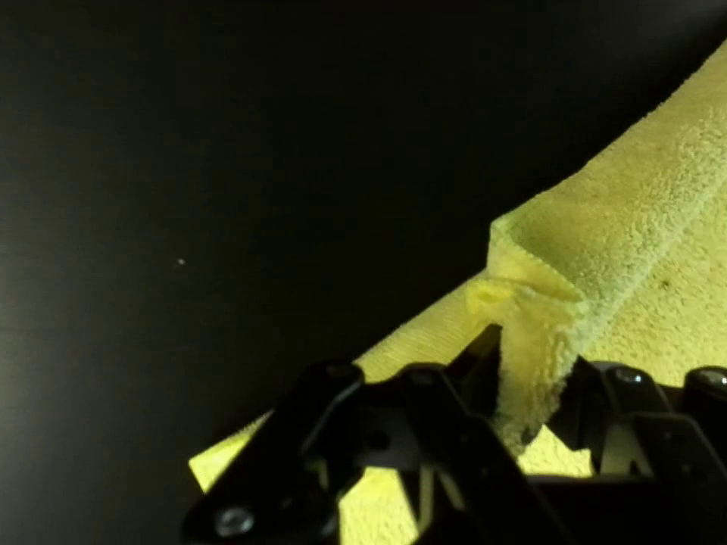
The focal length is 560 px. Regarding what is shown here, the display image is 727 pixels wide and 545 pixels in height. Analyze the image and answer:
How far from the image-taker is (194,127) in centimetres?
20.3

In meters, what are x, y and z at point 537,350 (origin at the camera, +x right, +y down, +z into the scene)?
(0.046, 0.021, 0.144)

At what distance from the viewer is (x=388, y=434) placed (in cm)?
10.5

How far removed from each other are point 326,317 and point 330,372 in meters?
0.105

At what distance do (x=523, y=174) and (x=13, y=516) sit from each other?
0.242 metres

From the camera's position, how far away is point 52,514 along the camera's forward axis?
8.87 inches

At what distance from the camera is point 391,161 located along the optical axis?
22.0cm

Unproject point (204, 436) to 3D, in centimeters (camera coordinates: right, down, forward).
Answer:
(-6.4, 6.6, 23.0)

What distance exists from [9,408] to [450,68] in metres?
0.208

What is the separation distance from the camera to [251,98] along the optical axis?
205mm

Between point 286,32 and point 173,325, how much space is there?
0.116 m

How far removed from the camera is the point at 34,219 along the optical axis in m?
0.201

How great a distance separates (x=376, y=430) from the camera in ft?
0.348

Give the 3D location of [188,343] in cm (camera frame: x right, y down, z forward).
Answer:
(-6.7, 2.7, 22.0)

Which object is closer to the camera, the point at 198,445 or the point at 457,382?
the point at 457,382

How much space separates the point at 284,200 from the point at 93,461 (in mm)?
125

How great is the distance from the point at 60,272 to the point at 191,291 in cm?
4.4

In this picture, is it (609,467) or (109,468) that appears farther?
(109,468)

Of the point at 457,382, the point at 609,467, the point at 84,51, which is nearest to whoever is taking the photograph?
the point at 609,467

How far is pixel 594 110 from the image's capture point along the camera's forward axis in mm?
232

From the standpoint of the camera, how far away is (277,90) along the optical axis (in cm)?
20.6

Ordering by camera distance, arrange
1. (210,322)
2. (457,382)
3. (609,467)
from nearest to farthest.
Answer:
(609,467)
(457,382)
(210,322)

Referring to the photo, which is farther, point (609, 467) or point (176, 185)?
point (176, 185)
